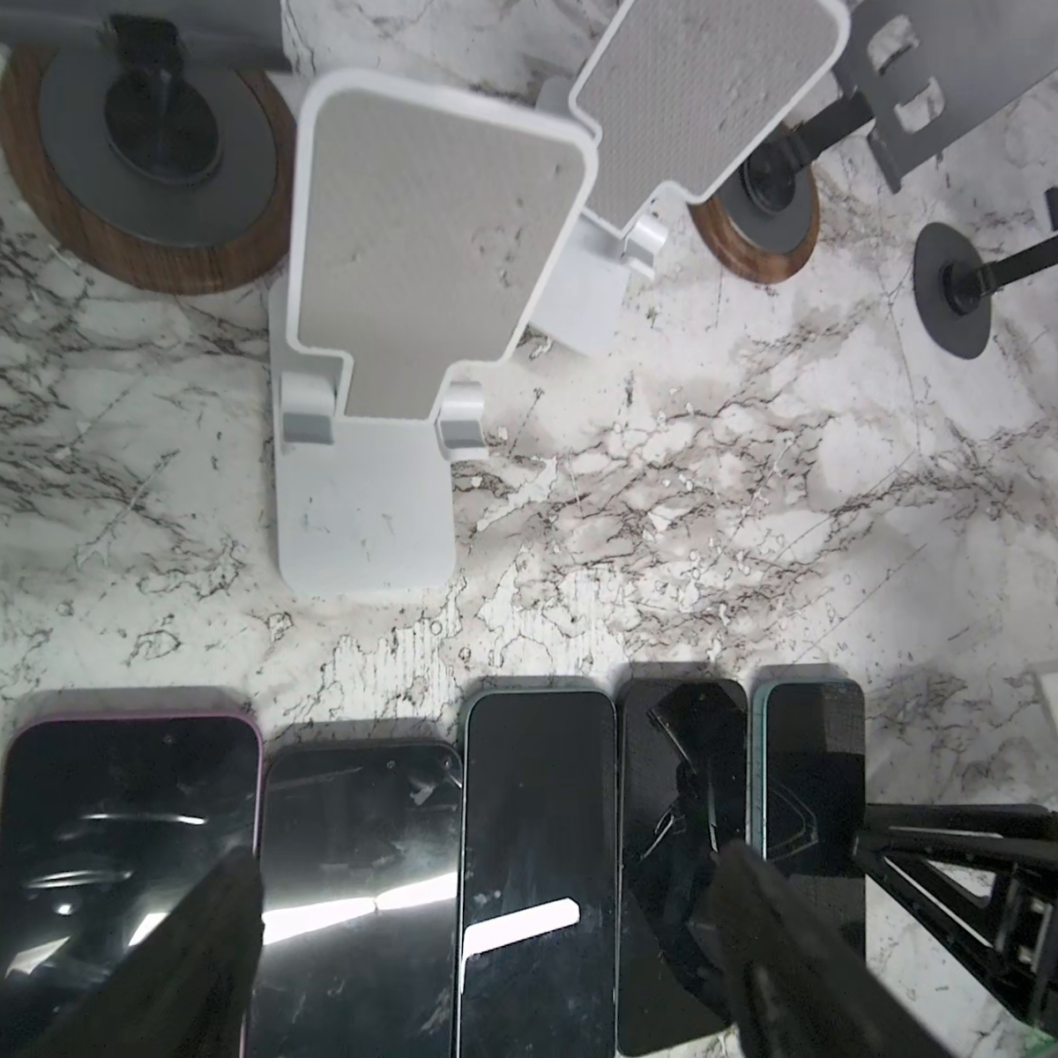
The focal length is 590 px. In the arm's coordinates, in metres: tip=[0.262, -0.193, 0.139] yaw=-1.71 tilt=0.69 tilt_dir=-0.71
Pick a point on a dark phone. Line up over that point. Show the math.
Dark phone: pixel (364, 802)
Spot straight below the gripper: (330, 726)
Offset right in the picture ~ 0.011 m
Offset up in the picture ~ -0.024 m
Picture right, in the arm's axes = (cos(yaw), sin(yaw)) = (cos(-1.71), sin(-1.71)) = (-0.139, -0.990)
Picture up, in the arm's axes = (-sin(yaw), cos(yaw)) = (0.990, -0.139)
Move = offset right * picture right + offset up * picture up = 0.011 * (-0.139, -0.990) + (-0.024) * (0.990, -0.139) = (-0.025, -0.008) m
Goal = tip + move = (0.262, -0.193) + (-0.025, -0.008) = (0.237, -0.201) m
Distance to move = sqrt((-0.025)**2 + (-0.008)**2) = 0.026 m
Lined up already (within 0.02 m)? 0.026 >= 0.02, so no
